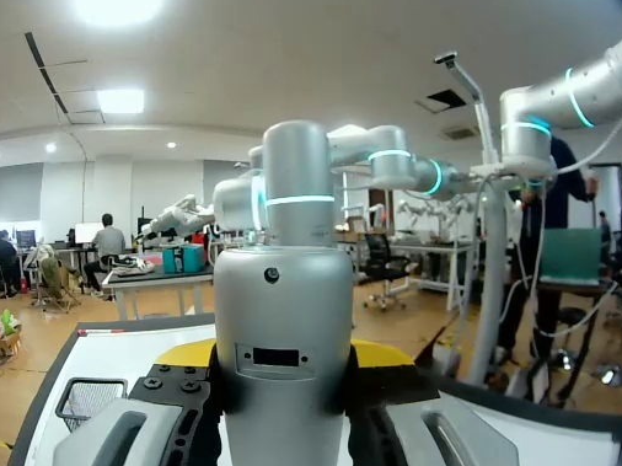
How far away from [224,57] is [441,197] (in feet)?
7.534

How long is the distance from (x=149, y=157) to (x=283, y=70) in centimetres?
334.2

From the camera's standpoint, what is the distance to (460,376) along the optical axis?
51.65 inches

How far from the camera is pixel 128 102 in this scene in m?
2.297

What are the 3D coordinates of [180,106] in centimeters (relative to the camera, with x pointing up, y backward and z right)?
(168.7, -282.9, -169.9)

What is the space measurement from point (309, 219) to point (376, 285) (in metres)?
4.102

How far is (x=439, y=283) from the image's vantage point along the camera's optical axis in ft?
10.735

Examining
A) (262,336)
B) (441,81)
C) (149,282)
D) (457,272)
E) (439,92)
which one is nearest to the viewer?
(262,336)

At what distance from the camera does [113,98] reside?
2.092 m

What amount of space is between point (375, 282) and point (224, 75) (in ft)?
12.641

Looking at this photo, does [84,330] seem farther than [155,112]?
No

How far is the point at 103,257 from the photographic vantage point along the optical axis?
9.068 ft

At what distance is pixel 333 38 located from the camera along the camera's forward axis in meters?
1.827

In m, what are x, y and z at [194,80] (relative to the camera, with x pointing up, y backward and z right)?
(1.687, -2.295, -1.242)

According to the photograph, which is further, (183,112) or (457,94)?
(183,112)

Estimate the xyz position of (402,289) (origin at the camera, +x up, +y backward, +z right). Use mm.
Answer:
(-812, -3541, 1329)

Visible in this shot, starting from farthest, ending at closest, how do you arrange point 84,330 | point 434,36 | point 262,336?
point 434,36
point 84,330
point 262,336

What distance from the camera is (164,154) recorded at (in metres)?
4.203

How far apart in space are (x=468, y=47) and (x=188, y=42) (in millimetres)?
2564

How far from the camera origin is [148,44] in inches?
58.99

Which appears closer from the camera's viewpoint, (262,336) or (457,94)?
(262,336)

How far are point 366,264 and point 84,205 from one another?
495.6 cm

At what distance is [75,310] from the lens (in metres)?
2.237
